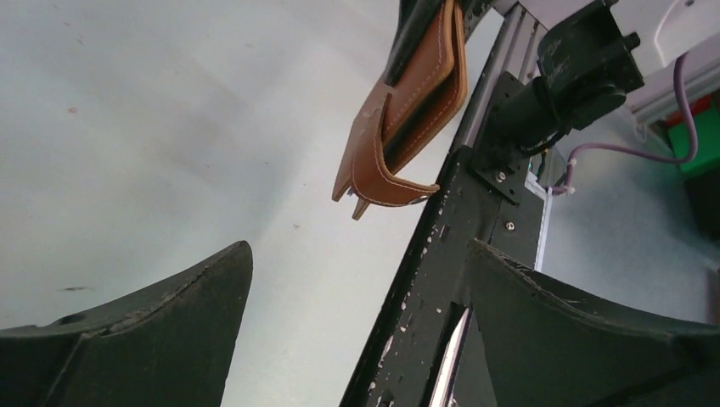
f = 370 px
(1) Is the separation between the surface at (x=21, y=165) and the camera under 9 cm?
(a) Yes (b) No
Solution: b
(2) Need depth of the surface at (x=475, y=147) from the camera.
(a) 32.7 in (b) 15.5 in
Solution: b
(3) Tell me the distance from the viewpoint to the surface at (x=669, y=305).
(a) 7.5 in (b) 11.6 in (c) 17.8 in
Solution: c
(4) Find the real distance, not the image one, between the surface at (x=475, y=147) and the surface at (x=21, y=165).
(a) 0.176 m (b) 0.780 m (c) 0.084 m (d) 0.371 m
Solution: d
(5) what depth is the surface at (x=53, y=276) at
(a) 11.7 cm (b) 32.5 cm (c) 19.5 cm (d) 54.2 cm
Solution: c
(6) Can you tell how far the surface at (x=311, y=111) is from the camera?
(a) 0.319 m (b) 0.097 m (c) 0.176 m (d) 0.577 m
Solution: a
